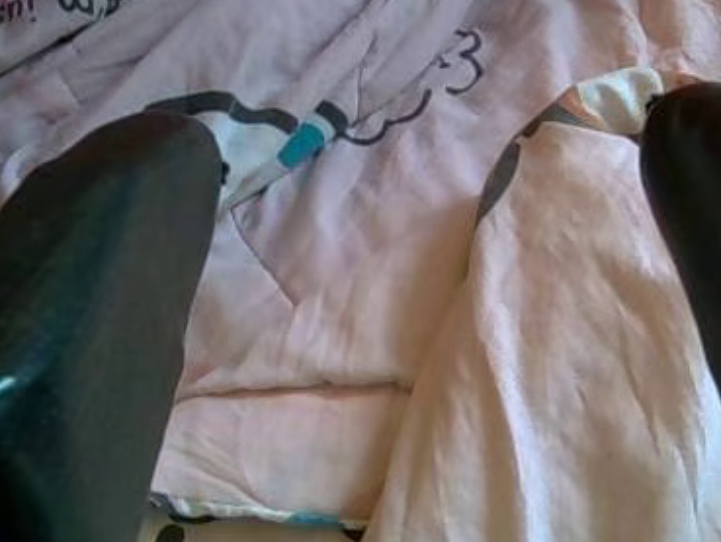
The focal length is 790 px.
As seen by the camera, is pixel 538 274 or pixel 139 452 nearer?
pixel 139 452

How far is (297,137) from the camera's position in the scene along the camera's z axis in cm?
39.8

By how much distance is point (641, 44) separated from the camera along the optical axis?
1.384ft

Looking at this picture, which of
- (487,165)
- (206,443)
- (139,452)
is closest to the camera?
(139,452)

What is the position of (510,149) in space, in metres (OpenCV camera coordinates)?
(0.065, -0.053, 0.335)

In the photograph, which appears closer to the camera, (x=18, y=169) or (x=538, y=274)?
(x=538, y=274)

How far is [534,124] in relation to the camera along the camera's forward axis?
13.23 inches

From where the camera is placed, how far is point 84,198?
0.070 m

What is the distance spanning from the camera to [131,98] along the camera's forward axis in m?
0.368

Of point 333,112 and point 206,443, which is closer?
point 206,443

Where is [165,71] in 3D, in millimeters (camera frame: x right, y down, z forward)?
(-93, -95, 373)

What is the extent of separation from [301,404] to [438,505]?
0.235 ft

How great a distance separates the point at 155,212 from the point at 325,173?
0.329 metres

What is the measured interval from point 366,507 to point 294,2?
0.831 feet

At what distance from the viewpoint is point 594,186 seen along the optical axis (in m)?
0.299

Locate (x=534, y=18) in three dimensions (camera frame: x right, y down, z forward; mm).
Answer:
(101, -148, 440)

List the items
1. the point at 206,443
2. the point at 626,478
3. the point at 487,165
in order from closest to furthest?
the point at 626,478
the point at 206,443
the point at 487,165

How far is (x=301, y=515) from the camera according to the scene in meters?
0.301

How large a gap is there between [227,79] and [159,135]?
0.312 metres

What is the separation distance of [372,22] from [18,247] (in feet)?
1.242

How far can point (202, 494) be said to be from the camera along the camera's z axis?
12.12 inches

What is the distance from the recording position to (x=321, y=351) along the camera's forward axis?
32.9 centimetres

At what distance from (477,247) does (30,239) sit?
250 millimetres
